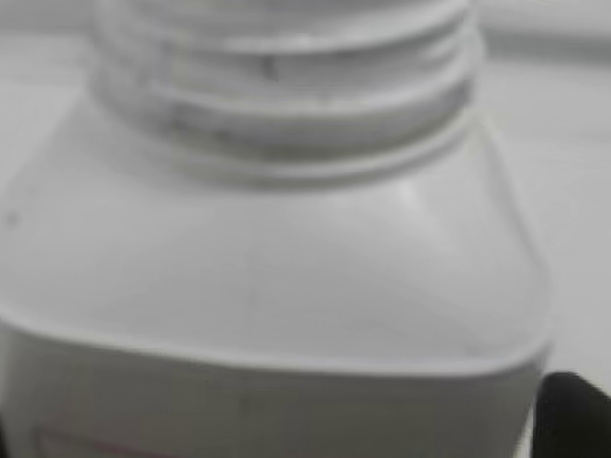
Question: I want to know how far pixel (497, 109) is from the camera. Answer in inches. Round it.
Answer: Maybe 13 in.

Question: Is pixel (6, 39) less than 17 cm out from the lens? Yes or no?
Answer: no

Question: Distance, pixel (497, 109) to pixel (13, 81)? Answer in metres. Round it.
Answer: Best guess: 0.21 m.

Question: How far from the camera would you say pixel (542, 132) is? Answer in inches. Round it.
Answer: Around 12 in.

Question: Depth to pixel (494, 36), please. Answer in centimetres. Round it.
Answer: About 41 cm.

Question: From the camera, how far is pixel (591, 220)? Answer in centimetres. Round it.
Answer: Approximately 25 cm.

